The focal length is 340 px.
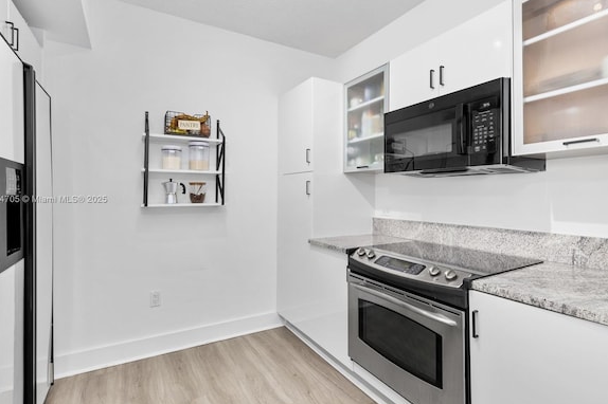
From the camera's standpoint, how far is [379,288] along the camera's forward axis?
1.86m

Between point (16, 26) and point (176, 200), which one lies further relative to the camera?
point (176, 200)

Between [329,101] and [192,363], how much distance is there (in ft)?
7.13

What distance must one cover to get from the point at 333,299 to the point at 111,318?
5.16ft

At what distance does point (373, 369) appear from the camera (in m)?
1.90

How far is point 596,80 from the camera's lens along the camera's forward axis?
1291mm

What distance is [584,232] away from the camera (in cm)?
159

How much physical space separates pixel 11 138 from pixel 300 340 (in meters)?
2.28

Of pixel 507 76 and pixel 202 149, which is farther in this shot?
pixel 202 149

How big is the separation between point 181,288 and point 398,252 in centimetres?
170

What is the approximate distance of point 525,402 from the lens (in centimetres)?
120

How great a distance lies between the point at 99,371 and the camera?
2.36 m

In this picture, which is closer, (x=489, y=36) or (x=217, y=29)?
(x=489, y=36)

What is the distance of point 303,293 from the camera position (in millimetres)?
2657

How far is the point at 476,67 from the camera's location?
1.71 m

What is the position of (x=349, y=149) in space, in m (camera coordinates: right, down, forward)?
(0.36, -0.41, 2.70)

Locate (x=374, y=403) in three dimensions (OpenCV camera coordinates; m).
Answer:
(0.40, 1.15, 1.97)

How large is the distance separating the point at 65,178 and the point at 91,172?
6.1 inches

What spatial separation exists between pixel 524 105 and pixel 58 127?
271 centimetres

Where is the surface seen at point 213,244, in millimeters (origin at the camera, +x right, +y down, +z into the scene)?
(-733, 347, 2814)

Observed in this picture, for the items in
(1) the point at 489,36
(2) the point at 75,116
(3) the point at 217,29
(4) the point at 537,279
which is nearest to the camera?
(4) the point at 537,279

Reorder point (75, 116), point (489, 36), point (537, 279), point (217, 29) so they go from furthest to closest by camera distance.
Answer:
point (217, 29), point (75, 116), point (489, 36), point (537, 279)

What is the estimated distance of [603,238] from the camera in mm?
1517
